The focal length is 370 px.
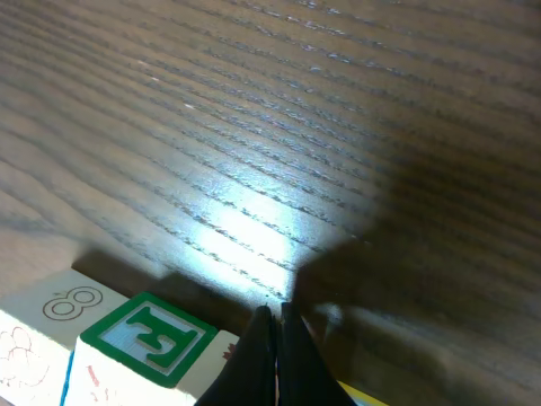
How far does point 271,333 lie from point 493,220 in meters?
0.060

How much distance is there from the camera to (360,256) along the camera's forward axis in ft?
0.325

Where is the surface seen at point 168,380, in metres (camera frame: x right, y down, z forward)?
(-0.026, 0.046, 0.093)

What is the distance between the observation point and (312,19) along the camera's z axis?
9.1cm

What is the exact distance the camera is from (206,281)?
0.114 meters

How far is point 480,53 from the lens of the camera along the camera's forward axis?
0.270 feet

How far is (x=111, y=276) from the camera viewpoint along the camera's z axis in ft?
0.411

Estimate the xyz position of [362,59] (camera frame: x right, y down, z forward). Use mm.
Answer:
(23, -35, 90)

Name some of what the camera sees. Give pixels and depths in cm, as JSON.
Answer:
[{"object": "cream cube", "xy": [30, 332], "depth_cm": 10.0}]

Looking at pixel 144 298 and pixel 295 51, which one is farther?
pixel 144 298

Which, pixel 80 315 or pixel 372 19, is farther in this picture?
pixel 80 315

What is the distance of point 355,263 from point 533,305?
0.044 meters

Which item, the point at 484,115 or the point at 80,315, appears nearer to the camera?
the point at 484,115

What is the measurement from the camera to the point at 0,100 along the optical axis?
0.410 feet

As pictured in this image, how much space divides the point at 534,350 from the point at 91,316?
12.2 centimetres

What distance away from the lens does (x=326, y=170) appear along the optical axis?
0.097m

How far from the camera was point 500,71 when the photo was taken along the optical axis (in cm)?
8.2
